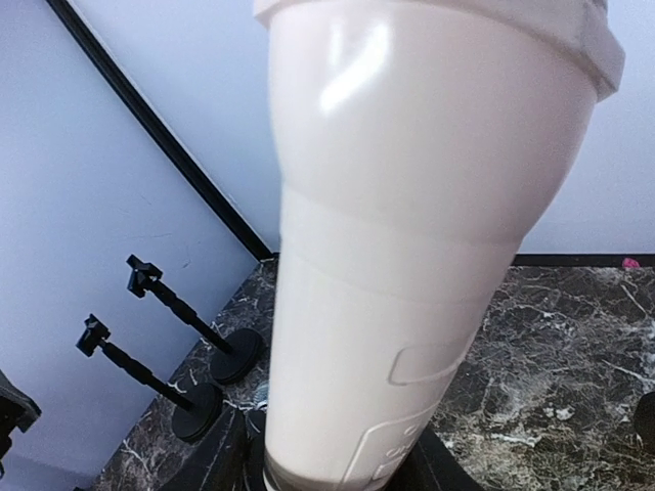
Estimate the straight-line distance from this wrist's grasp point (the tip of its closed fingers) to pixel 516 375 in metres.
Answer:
0.276

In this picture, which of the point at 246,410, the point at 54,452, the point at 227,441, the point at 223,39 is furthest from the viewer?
the point at 54,452

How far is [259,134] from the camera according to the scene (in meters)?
0.530

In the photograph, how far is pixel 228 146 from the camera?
0.603m

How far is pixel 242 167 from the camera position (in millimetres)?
630

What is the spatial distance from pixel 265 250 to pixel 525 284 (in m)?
0.600

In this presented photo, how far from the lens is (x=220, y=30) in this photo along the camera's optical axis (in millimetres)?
401

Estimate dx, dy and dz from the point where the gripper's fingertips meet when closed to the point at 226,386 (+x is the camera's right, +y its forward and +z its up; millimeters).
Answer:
(-148, 429, -173)

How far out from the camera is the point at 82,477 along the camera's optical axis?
1.696 feet

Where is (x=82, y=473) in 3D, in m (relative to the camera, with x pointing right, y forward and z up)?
(-0.502, 0.519, -0.483)

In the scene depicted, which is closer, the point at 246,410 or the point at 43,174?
the point at 246,410

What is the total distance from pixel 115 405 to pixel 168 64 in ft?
2.202

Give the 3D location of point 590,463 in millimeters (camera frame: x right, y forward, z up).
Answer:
(214, 181, -171)

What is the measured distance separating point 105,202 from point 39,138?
19.7 centimetres

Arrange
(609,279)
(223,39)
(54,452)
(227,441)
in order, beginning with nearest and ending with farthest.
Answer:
(227,441)
(609,279)
(223,39)
(54,452)

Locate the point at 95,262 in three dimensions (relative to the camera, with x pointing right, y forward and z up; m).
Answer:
(-0.439, 0.596, -0.032)

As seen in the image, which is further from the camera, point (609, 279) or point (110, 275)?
point (110, 275)

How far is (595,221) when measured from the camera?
30.1cm

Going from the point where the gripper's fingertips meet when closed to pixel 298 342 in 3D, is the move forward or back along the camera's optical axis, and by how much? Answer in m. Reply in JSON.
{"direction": "back", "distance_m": 0.036}

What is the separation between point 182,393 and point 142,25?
0.659 meters

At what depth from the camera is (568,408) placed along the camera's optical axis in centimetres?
22.7

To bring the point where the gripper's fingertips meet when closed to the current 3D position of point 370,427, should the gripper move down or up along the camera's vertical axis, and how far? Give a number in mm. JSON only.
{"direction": "up", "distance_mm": 19}

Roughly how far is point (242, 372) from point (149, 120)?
537 mm

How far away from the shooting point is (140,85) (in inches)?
23.78

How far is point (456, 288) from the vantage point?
1.85 inches

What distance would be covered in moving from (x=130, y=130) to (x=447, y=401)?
73.9 cm

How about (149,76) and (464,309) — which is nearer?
(464,309)
